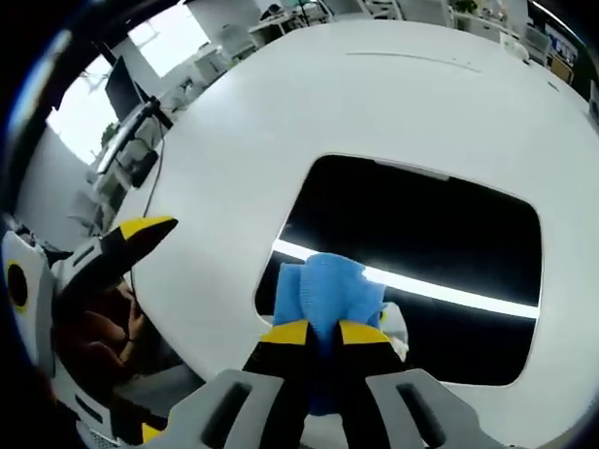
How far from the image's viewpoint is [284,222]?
0.17m

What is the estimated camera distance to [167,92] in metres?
3.05

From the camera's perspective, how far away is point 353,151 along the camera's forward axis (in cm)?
18.5

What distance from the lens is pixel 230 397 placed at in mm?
44

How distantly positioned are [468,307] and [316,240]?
123mm

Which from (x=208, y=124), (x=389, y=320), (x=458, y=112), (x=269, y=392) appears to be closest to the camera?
(x=269, y=392)

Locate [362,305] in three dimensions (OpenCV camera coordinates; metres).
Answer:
(0.036, 0.047, 0.108)

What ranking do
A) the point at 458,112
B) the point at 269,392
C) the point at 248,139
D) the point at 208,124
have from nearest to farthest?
the point at 269,392 < the point at 458,112 < the point at 248,139 < the point at 208,124

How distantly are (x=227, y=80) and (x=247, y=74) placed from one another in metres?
0.08

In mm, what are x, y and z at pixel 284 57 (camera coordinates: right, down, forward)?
(-49, -450, 415)

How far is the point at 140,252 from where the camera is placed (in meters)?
0.12

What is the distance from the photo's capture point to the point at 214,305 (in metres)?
0.17

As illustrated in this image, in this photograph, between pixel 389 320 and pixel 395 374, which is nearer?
pixel 395 374

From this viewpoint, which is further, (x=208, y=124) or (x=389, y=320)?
(x=208, y=124)

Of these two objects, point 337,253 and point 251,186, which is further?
point 251,186

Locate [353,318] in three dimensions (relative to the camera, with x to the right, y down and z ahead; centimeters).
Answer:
(3.0, 5.3, 10.4)

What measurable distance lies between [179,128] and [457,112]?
0.58m

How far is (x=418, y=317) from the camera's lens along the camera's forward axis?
105mm

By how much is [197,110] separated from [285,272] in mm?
525

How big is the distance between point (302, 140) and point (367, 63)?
23.8 cm

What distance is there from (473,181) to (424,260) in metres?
0.09

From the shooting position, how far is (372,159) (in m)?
0.17

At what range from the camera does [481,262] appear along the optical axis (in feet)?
0.33
